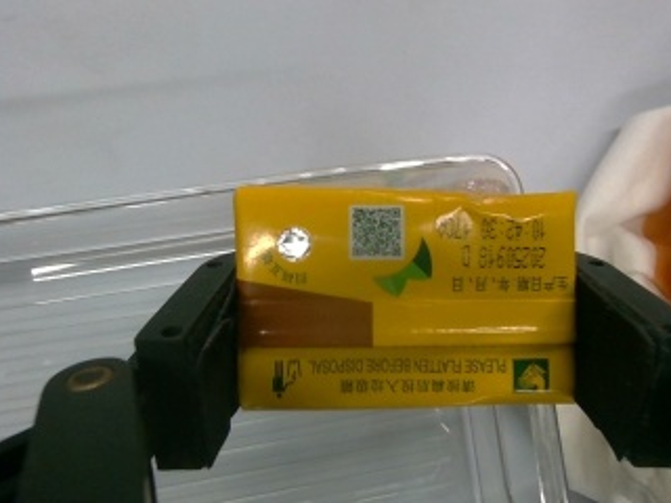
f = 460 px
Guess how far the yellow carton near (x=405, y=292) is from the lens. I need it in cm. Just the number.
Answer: 8.1
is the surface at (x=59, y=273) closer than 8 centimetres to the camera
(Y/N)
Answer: N
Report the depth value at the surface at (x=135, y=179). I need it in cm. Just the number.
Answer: 19.1
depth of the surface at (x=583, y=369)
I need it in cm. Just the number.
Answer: 8.1
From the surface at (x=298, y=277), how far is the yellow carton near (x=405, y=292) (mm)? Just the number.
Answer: 19
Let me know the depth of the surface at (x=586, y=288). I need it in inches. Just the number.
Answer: 3.2
